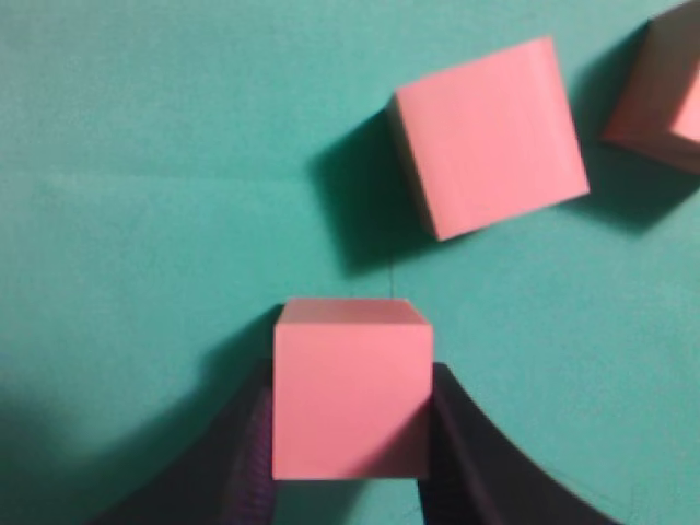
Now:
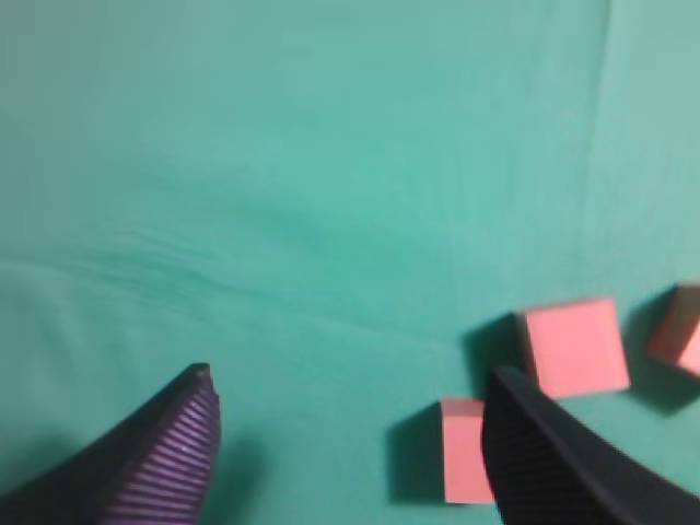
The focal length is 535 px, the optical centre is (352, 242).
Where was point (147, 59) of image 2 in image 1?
out of view
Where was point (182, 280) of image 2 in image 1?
out of view
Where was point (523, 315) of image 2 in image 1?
[394, 97]
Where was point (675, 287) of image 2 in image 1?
[647, 23]
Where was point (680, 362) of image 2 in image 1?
[675, 129]
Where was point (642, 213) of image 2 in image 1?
out of view
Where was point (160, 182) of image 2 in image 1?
out of view
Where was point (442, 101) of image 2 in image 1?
out of view
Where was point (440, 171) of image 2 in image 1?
out of view
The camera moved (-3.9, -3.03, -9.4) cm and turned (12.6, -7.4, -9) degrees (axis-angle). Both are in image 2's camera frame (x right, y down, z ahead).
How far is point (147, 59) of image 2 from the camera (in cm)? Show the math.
Same point in image 1: out of view, so can't triangulate
Estimated depth ~ 26.0 cm
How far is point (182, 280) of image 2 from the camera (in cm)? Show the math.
Same point in image 1: out of view, so can't triangulate
Estimated depth ~ 25.3 cm
